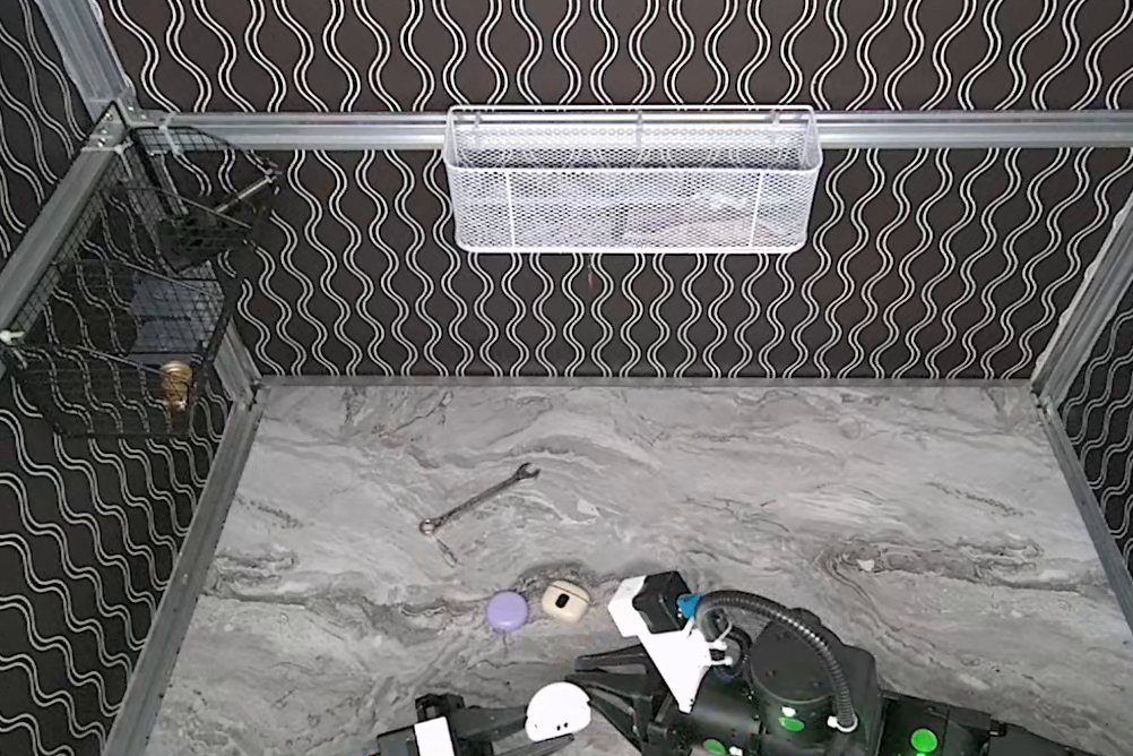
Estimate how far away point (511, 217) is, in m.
0.903
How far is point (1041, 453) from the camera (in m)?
1.154
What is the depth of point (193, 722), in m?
0.911
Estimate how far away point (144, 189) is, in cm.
95.2
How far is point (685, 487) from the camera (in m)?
1.115
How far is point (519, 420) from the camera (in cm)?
119.1
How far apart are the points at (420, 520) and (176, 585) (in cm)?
32.2
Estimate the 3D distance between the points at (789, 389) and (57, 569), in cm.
93.6
